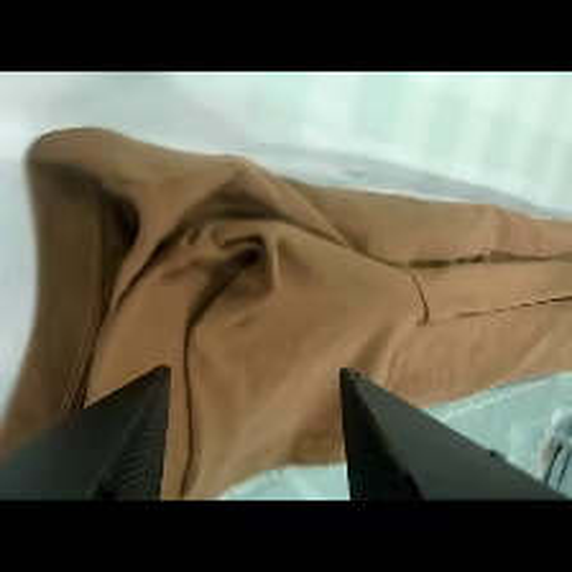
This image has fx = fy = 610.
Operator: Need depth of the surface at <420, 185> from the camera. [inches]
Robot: I'd estimate 15.4 in.
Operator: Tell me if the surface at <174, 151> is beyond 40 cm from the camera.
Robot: No.
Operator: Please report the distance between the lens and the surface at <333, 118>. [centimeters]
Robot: I'd estimate 31.7 cm.
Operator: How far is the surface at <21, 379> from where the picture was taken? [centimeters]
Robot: Close to 24.5 cm.
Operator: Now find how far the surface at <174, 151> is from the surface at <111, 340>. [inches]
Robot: About 3.3 in apart.
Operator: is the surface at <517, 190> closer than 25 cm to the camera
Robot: No.
